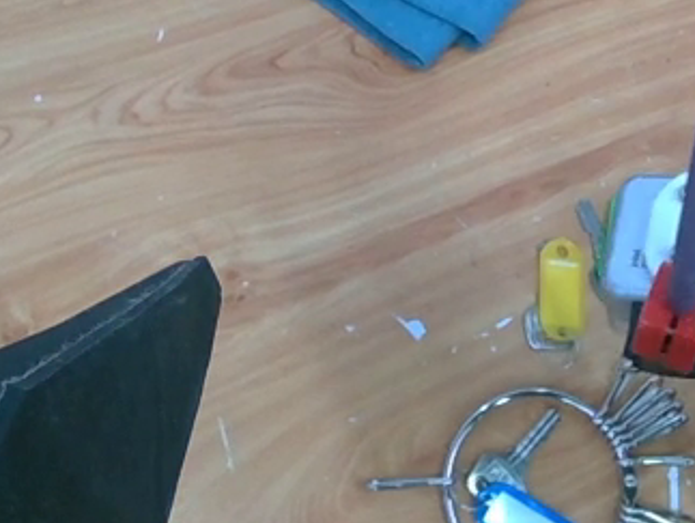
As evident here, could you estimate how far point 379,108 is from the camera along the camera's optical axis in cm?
41.6

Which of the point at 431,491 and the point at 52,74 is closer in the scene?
the point at 431,491

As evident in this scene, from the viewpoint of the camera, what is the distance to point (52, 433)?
9.8cm

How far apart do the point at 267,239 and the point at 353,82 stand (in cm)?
9.1

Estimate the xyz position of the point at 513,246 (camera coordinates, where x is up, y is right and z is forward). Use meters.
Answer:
(0.007, 0.080, 0.398)

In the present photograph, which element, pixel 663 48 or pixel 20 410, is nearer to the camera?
pixel 20 410

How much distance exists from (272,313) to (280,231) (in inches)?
1.52

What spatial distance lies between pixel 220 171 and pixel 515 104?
0.15 metres

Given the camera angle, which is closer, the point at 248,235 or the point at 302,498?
the point at 302,498

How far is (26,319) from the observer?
38.5 cm

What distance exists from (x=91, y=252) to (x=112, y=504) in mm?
292

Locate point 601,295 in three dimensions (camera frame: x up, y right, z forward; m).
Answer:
(-0.017, 0.121, 0.392)

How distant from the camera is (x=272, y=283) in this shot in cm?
39.1

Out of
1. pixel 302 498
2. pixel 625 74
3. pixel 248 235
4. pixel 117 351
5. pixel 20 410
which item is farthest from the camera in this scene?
pixel 625 74

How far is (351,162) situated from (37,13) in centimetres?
17.3

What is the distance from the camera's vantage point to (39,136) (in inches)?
16.08

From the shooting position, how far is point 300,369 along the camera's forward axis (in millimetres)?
381

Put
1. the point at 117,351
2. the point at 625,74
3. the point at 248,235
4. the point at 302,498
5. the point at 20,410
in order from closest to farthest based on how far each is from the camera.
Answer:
the point at 20,410 → the point at 117,351 → the point at 302,498 → the point at 248,235 → the point at 625,74

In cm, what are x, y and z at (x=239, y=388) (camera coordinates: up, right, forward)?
(-5.4, -4.5, 37.8)

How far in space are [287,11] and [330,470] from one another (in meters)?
0.23

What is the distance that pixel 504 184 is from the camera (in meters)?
0.41

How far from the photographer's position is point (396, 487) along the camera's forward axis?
366mm

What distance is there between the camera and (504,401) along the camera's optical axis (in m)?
0.38
